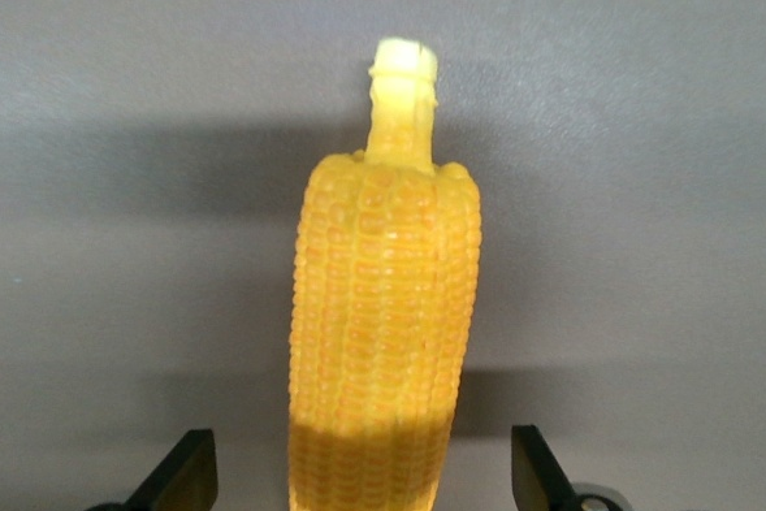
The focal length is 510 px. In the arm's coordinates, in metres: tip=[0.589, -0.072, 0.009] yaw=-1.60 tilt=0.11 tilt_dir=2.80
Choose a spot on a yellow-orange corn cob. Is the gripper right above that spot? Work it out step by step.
Yellow-orange corn cob: pixel (384, 367)
Going straight down, the gripper lands at: (365, 433)
Offset right in the image ≈ 0.008 m
Offset up in the image ≈ 0.041 m
Image right, in the arm's axes = (cos(yaw), sin(yaw)) = (cos(-1.60), sin(-1.60)) = (-0.029, -1.000)
Image up, in the arm's axes = (-sin(yaw), cos(yaw)) = (1.000, -0.029)
Move = offset right × image right + offset up × image up = 0.008 × (-0.029, -1.000) + 0.041 × (1.000, -0.029) = (0.041, -0.009) m
New position = tip + move = (0.589, -0.072) + (0.041, -0.009) = (0.630, -0.081) m
Length of the move = √(0.041² + (-0.009)²) = 0.042 m
Lined up (within 0.02 m)? 0.042 ≥ 0.02, so no
